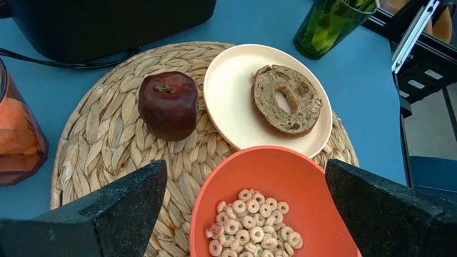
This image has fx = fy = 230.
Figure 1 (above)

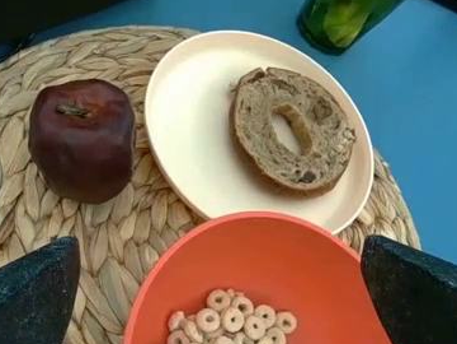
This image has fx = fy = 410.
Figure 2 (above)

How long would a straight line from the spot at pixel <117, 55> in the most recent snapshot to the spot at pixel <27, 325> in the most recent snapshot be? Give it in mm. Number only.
276
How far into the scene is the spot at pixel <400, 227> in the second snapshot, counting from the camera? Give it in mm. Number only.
346
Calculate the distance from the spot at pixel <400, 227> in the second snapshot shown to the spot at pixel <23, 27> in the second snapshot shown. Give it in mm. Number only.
328
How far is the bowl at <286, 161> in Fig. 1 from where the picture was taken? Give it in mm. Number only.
225
